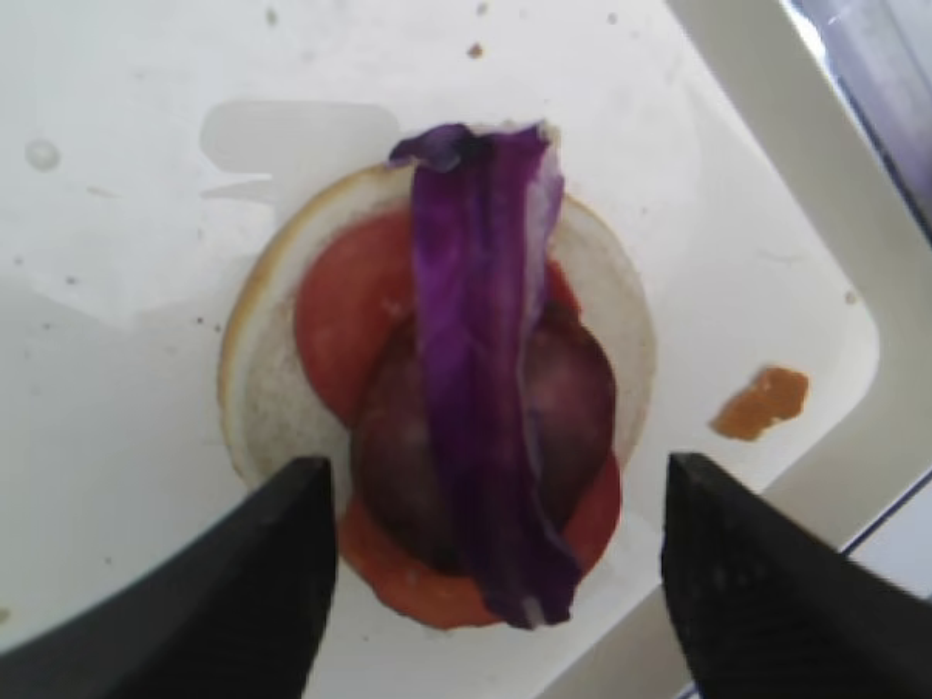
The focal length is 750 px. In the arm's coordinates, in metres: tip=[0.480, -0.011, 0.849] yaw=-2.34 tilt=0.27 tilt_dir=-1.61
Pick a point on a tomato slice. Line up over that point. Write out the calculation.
Tomato slice: pixel (441, 602)
Where the gripper would land: (491, 489)
Gap right in the image: about -0.004 m
Gap up in the image: about -0.037 m
Image right, in the arm's axes = (cos(yaw), sin(yaw)) = (cos(-2.34), sin(-2.34)) = (-0.696, -0.718)
Image up, in the arm's axes = (-sin(yaw), cos(yaw)) = (0.718, -0.696)
Move = gap right * image right + gap up * image up = -0.004 * (-0.696, -0.718) + (-0.037) * (0.718, -0.696) = (-0.024, 0.029) m
Goal = tip + move = (0.480, -0.011) + (-0.024, 0.029) = (0.456, 0.018) m
Length of the move = sqrt((-0.024)^2 + 0.029^2) = 0.038 m
Lined up already (within 0.02 m)? 0.038 >= 0.02, so no
